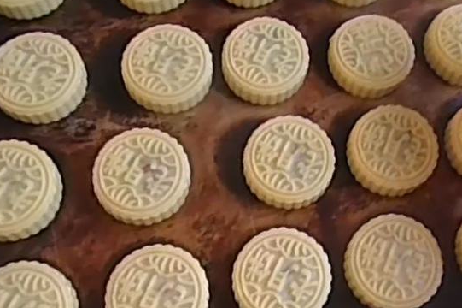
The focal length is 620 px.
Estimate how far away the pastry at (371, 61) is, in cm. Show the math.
Opposite edges: (327, 56), (415, 56)
True size ~ 7.6 cm
Apparent size = 415 - 327 = 88 px
Distance = focal length * true size / apparent size = 620 * 7.6 / 88 = 53.5 cm
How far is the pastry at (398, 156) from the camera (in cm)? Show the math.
Opposite edges: (345, 151), (439, 151)
True size ~ 7.7 cm
Apparent size = 439 - 345 = 94 px
Distance = focal length * true size / apparent size = 620 * 7.7 / 94 = 50.8 cm
